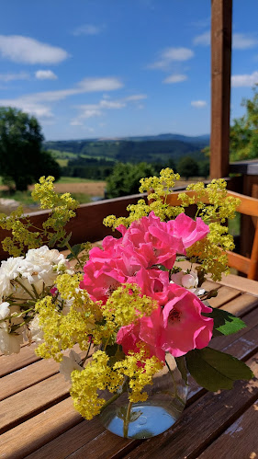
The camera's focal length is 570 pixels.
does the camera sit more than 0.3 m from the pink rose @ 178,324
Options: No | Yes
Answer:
Yes
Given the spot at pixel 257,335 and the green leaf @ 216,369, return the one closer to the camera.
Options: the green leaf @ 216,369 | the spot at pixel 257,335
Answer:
the green leaf @ 216,369
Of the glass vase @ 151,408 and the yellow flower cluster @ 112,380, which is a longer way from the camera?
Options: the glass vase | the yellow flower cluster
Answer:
the glass vase
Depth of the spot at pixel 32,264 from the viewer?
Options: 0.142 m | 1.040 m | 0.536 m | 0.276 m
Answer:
0.536 m
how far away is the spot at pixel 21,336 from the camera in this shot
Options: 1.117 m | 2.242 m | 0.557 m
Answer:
0.557 m
